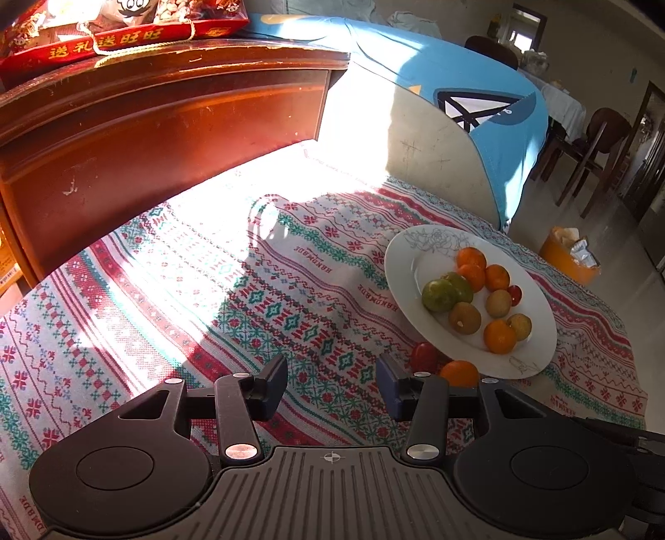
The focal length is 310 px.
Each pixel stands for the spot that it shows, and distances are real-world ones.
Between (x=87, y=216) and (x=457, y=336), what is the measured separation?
0.345 m

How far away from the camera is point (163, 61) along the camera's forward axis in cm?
17.3

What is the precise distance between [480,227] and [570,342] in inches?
7.61

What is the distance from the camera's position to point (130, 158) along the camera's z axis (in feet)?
0.719

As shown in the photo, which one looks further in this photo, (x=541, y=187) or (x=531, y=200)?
(x=541, y=187)

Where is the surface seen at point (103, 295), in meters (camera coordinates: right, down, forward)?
(-0.184, 0.007, 0.198)

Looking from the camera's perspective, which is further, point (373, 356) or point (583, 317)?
point (583, 317)

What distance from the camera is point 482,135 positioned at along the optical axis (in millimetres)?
336

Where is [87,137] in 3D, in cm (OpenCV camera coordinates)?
(-19.8, -12.0, 16.9)

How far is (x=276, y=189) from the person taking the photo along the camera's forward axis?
342mm

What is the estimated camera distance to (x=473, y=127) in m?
0.336

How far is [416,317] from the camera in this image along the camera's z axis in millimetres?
244

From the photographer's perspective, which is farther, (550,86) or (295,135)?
(550,86)

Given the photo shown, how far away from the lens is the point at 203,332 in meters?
0.203

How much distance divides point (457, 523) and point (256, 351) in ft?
0.599

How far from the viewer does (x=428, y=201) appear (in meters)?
0.394

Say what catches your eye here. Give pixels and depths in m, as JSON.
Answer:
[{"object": "orange bin", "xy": [570, 257], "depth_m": 0.623}, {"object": "blue cushion", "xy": [478, 112], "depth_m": 0.322}]

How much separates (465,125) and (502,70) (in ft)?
0.323
